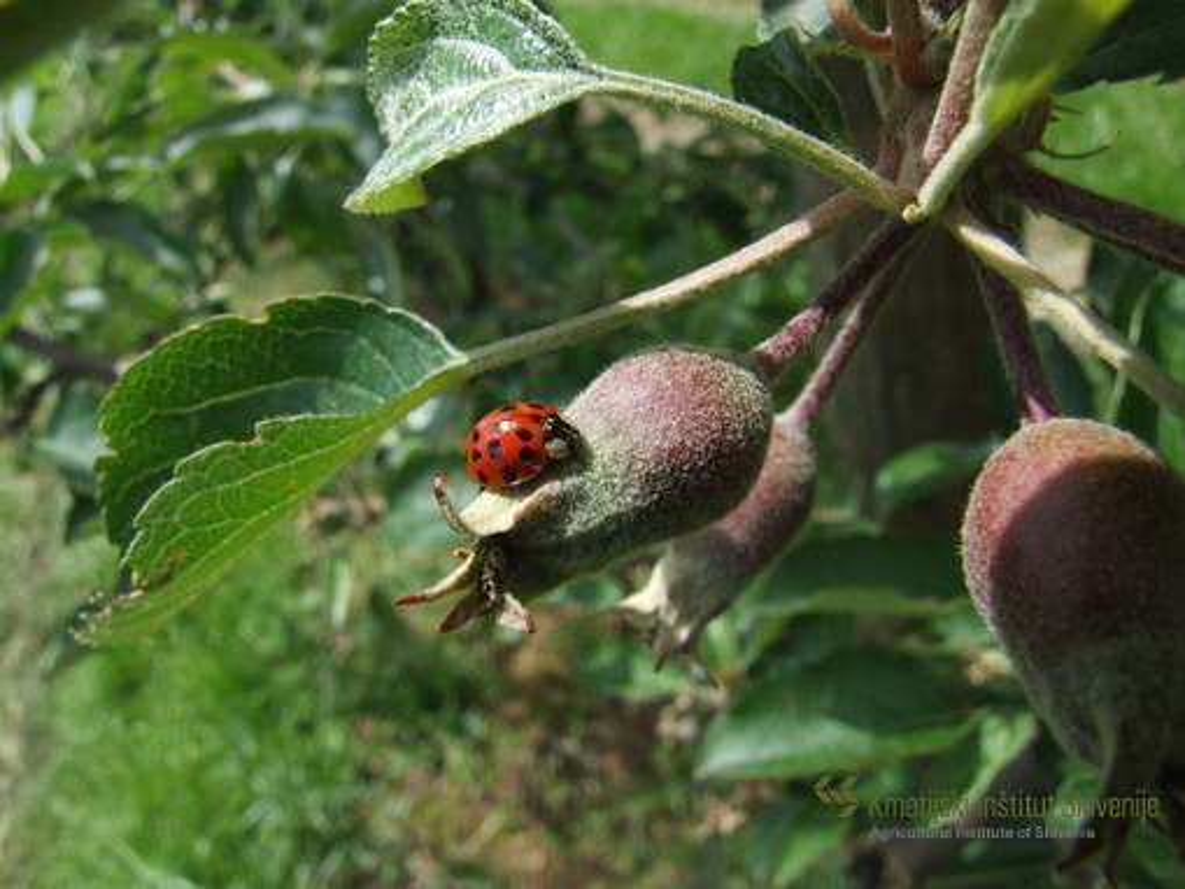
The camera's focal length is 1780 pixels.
Work out how far the sunlit leaf at (247, 436) is from the camera's viewpoint. No need to be exact.
123 millimetres
Work out how far the reddish stem at (843, 345) is from the camera's viewpoint. No need to be exact.
130 millimetres
Work out how far the fuzzy green fruit at (620, 478) is from the camera's viewpoint. No need to be exact.
111 millimetres
Work out how far the ladybug at (518, 443) is from the camera's viewpoint. No need to be exact.
112 millimetres
